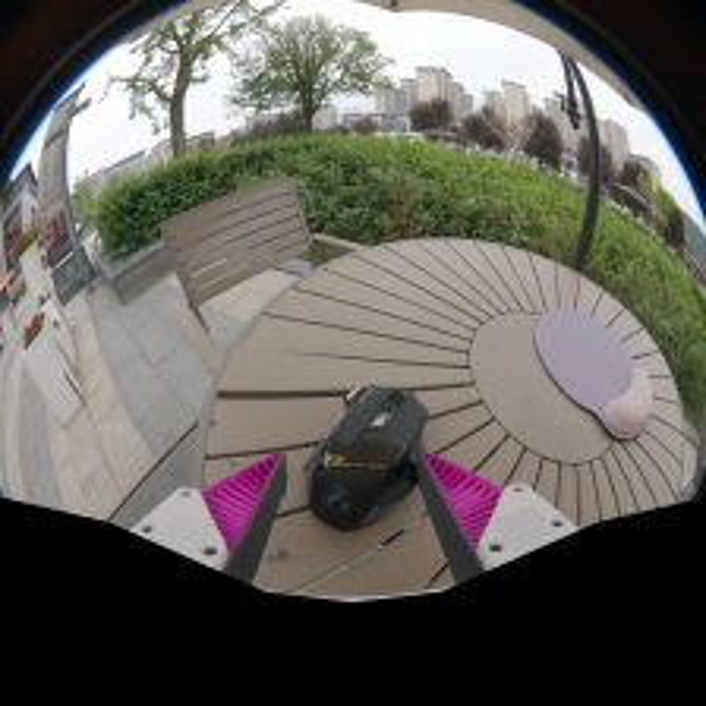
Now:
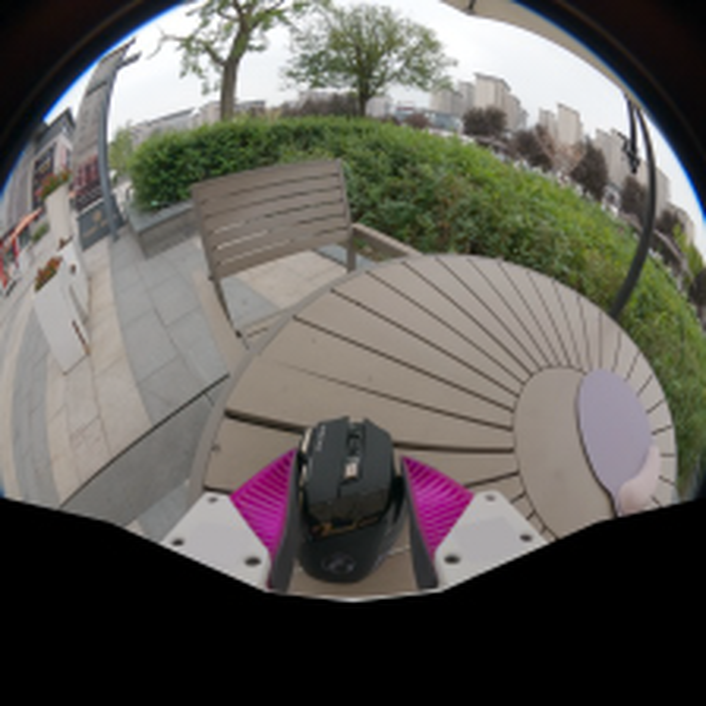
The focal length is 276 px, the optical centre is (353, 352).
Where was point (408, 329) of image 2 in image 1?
[363, 305]
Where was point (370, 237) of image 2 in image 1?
[331, 245]
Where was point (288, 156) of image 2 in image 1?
[243, 183]
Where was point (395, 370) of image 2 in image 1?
[355, 337]
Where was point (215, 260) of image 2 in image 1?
[191, 288]
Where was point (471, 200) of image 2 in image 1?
[423, 193]
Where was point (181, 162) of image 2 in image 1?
[142, 205]
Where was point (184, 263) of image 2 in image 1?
[160, 303]
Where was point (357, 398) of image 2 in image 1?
[325, 363]
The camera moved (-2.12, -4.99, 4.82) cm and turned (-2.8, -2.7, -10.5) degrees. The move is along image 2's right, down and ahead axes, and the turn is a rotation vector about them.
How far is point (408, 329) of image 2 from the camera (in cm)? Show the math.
Match in image 1: (363, 305)
Lens distortion: small
With the camera's turn undone = (363, 305) rotated by (2.8, 2.7, 10.5) degrees = (386, 295)
Parallax in y = 295 − 329 = -34 px
Pixels from centre = 295 − 352 = -57 px
Depth = (focal length × move down − pixels from centre × move ahead) ÷ parallax = (276 × (-4.99) − (-57) × 4.82) ÷ (-34) = (-1377.24 − (-274.74)) ÷ (-34) = -1102.5 ÷ (-34) = 32.4 cm
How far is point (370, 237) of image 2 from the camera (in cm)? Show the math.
Match in image 1: (331, 245)
Lens distortion: small
With the camera's turn undone = (331, 245) rotated by (2.8, 2.7, 10.5) degrees = (365, 228)
Parallax in y = 228 − 237 = -9 px, too small to triangulate
Depth ≈ 83.4 cm
